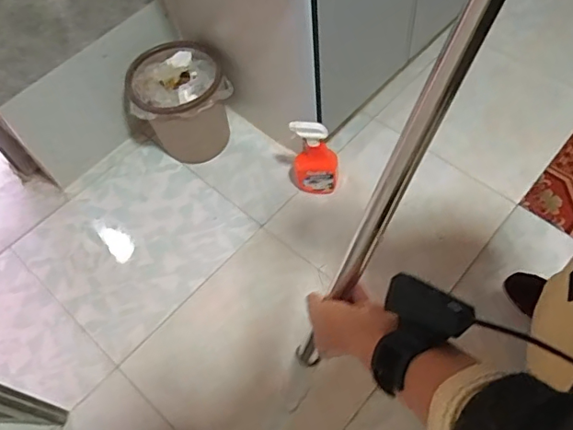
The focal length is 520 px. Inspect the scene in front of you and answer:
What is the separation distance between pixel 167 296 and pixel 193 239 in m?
0.169

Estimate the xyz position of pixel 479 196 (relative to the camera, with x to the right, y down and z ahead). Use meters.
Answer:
(0.538, -0.051, 1.419)

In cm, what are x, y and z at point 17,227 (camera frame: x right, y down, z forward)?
(-74.9, 3.4, 149.6)

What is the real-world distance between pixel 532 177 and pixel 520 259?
0.878 ft

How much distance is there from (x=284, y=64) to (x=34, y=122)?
70.3 centimetres

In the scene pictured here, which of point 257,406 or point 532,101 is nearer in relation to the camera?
point 257,406

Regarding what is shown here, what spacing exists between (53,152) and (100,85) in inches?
8.94

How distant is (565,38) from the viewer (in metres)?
1.740

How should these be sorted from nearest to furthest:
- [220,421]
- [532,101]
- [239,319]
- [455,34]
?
[455,34] < [220,421] < [239,319] < [532,101]

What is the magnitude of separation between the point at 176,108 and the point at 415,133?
0.982m

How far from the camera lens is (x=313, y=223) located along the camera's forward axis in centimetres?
142.1

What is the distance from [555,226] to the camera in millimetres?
1330

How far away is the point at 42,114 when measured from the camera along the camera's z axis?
1.349 m

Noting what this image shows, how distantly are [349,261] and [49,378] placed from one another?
102.0 centimetres

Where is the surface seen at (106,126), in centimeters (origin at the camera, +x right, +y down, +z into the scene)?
(-51.5, -25.5, 151.0)

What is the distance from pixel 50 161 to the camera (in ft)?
4.800

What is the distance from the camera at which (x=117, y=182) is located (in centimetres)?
151.8

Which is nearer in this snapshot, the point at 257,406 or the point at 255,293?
the point at 257,406

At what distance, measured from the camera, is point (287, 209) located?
56.66 inches

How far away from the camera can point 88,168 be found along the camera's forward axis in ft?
5.102

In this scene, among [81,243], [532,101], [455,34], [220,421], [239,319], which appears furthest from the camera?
[532,101]

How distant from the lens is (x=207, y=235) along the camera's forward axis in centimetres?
143.4

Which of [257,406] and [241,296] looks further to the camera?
[241,296]
